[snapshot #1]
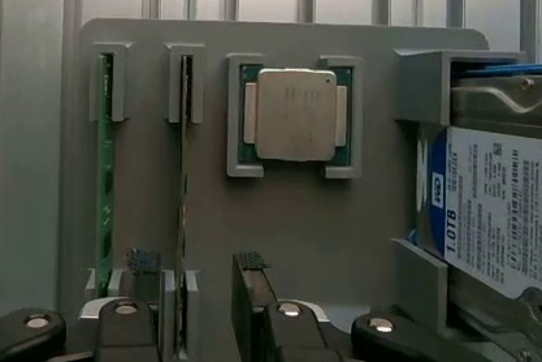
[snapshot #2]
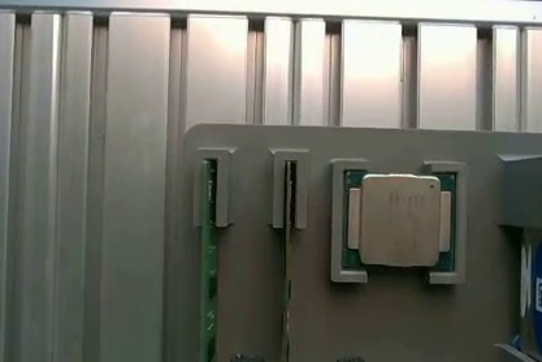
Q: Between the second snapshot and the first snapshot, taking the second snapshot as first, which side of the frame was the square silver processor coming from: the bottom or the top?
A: the bottom
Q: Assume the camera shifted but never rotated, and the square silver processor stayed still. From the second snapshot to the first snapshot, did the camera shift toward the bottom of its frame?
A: yes
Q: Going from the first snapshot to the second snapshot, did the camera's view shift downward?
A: no
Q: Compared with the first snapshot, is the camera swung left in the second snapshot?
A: yes
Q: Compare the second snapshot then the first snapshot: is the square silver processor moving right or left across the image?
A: left
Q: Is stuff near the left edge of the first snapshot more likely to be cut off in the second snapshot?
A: no
